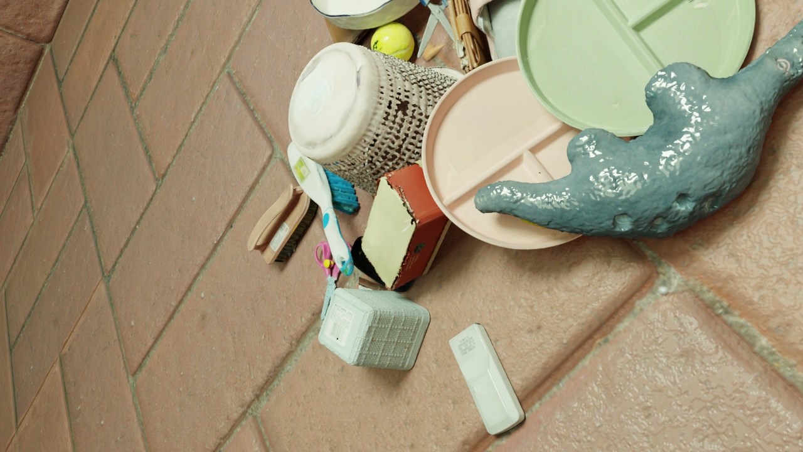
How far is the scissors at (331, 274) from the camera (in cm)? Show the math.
Opposite edges: (318, 243), (325, 315)
Real size across the view ≈ 11.3 cm
Apparent size = sqrt((325 - 318)^2 + (315 - 243)^2) = 72 px
Focal length ≈ 580 px
Depth = focal length * real size / apparent size = 580 * 11.3 / 72 = 91.0 cm
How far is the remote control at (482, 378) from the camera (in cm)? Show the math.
Opposite edges: (463, 329), (509, 430)
Real size across the view ≈ 13.2 cm
Apparent size = sqrt((509 - 463)^2 + (430 - 329)^2) = 111 px
Depth = focal length * real size / apparent size = 580 * 13.2 / 111 = 69.0 cm
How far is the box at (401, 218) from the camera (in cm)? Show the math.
Opposite edges: (422, 168), (377, 277)
Real size across the view ≈ 14.9 cm
Apparent size = sqrt((422 - 377)^2 + (277 - 168)^2) = 118 px
Depth = focal length * real size / apparent size = 580 * 14.9 / 118 = 73.2 cm
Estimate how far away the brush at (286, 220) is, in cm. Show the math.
Opposite edges: (306, 194), (262, 257)
Real size across the view ≈ 12.9 cm
Apparent size = sqrt((306 - 262)^2 + (257 - 194)^2) = 77 px
Depth = focal length * real size / apparent size = 580 * 12.9 / 77 = 97.2 cm
